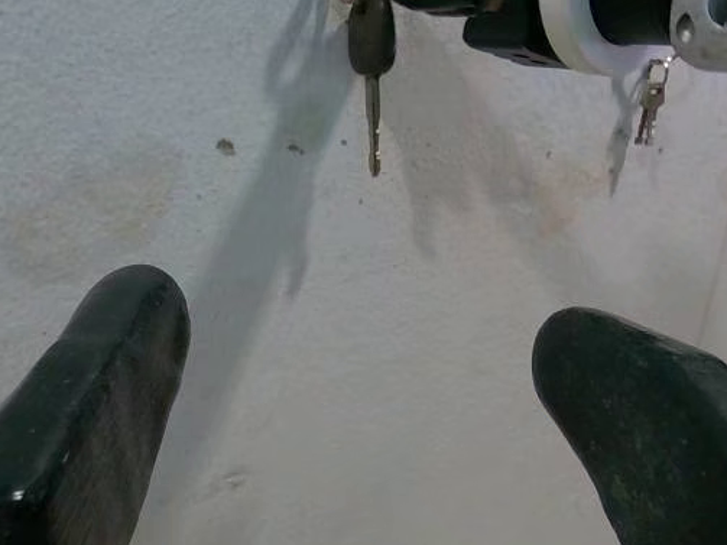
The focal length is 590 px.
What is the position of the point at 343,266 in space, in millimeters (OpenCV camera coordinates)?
(-11, -3, 301)

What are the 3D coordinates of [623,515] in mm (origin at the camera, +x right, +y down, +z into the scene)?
(35, 33, 81)

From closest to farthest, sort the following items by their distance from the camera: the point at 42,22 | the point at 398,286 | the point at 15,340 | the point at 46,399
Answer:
the point at 46,399 → the point at 42,22 → the point at 15,340 → the point at 398,286

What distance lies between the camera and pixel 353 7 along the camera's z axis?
249 mm

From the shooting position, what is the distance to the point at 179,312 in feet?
0.31

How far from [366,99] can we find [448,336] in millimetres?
156

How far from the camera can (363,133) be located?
0.28 m

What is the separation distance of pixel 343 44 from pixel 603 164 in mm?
204

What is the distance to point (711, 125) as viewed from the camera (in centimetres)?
43.1

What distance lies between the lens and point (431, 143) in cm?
30.3

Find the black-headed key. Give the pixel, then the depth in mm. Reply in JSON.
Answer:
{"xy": [369, 45], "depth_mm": 249}

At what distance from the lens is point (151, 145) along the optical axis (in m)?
0.23

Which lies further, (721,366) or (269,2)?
(269,2)

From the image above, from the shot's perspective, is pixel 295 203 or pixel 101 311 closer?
pixel 101 311

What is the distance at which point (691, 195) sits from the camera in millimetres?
450

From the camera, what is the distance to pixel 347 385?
332 mm

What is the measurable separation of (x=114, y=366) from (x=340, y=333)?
24.8 centimetres

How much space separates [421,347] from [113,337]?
11.33 inches
